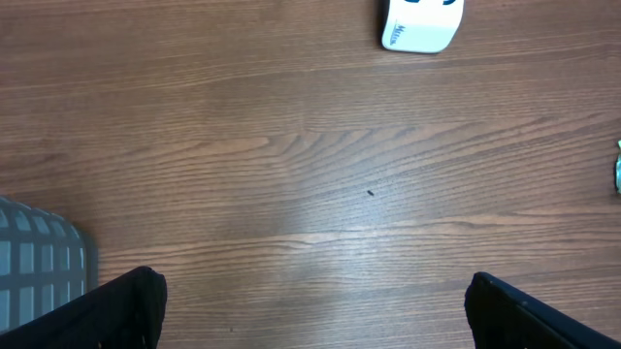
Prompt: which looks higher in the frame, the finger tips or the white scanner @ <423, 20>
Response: The white scanner @ <423, 20>.

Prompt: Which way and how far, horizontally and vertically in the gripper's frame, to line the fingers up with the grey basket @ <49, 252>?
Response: Left by 22.0 cm / down by 10.0 cm.

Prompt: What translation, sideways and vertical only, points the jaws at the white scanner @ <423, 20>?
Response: Right by 13.5 cm / up by 7.4 cm.

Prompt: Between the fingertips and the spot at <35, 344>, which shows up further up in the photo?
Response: The fingertips.

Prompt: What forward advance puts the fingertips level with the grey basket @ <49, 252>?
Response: About 13.4 cm.

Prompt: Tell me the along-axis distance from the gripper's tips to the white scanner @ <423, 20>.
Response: About 35.5 cm.

